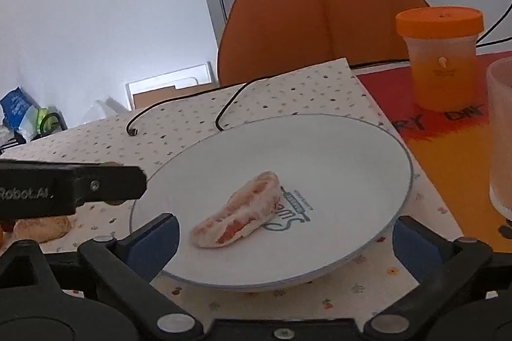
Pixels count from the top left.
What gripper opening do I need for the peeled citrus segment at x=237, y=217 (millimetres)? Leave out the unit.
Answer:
29
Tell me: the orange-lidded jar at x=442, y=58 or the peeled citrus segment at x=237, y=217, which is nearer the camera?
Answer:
peeled citrus segment
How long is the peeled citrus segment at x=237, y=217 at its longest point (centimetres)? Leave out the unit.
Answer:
7.6
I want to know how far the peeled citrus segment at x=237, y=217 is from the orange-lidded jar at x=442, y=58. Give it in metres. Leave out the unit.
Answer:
0.265
